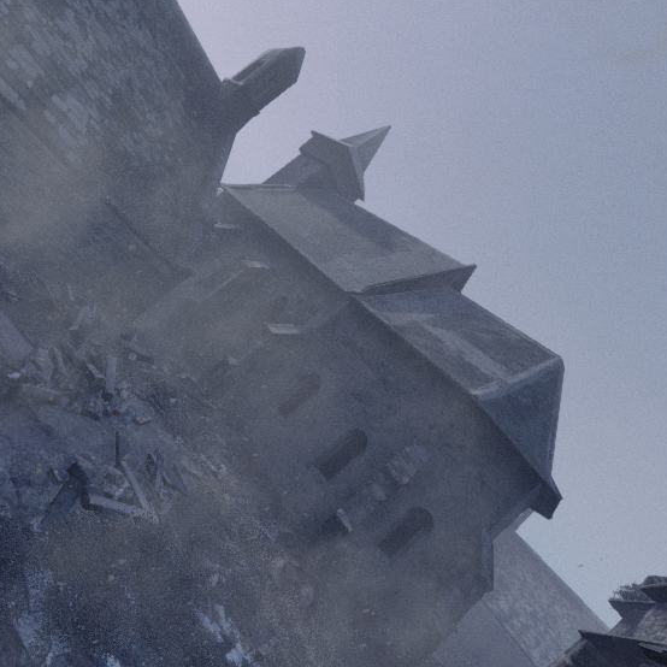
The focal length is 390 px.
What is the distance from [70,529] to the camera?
5.06 metres

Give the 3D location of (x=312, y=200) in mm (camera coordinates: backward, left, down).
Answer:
(-24511, 1356, -8413)

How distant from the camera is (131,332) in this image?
1393cm

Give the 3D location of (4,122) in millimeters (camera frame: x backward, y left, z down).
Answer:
(-8694, 7628, -4890)

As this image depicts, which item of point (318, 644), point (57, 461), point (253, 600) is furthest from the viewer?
point (318, 644)

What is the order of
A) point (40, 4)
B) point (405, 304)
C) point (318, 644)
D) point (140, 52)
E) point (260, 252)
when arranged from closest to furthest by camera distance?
point (318, 644) → point (40, 4) → point (140, 52) → point (405, 304) → point (260, 252)

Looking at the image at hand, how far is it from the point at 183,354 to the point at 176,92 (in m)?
10.2

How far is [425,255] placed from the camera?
65.2 feet

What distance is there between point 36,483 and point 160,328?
11621mm

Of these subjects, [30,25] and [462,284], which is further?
[462,284]

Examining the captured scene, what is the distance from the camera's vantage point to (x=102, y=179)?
10187 mm

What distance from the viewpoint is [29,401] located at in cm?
645

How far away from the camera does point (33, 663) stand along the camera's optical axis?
3702 mm

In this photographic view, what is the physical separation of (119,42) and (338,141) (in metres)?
17.2

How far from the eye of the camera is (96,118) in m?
10.5

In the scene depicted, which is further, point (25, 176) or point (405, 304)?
point (405, 304)

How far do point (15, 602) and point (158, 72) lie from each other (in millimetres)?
14954

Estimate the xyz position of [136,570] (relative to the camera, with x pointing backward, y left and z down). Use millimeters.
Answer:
(-5755, 3033, 3646)

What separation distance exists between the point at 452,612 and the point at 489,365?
24.7 ft

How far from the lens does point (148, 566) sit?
5.80 meters

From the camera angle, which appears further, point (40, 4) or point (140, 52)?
point (140, 52)

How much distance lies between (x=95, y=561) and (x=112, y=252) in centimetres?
944

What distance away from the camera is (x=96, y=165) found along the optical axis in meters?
9.93
